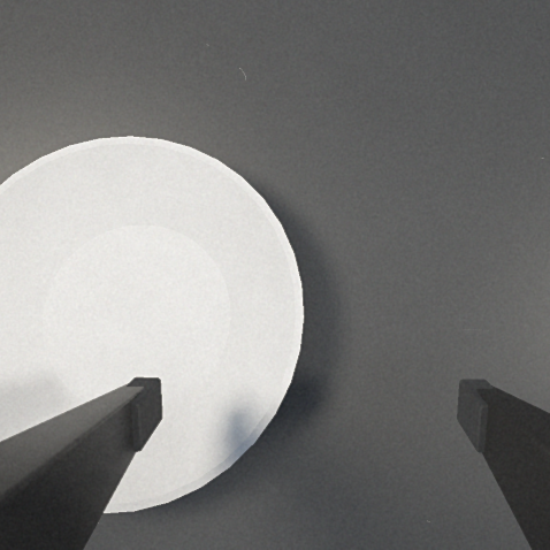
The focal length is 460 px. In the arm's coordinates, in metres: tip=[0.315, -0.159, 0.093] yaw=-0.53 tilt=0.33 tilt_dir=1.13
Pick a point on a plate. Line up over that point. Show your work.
Plate: at (125, 304)
Spot straight below the gripper: (314, 385)
Gap right in the picture ≈ -0.079 m
Gap up in the picture ≈ 0.034 m
Picture right, in the arm's axes = (cos(yaw), sin(yaw)) = (cos(-0.53), sin(-0.53)) = (0.863, -0.506)
Picture up, in the arm's axes = (-sin(yaw), cos(yaw)) = (0.506, 0.863)
Move = gap right × picture right + gap up × picture up = -0.079 × (0.863, -0.506) + 0.034 × (0.506, 0.863) = (-0.051, 0.069) m
New position = tip + move = (0.315, -0.159) + (-0.051, 0.069) = (0.264, -0.090) m
Length of the move = √((-0.051)² + 0.069²) = 0.086 m
Lined up to begin with (within 0.02 m)? 0.086 ≥ 0.02, so no
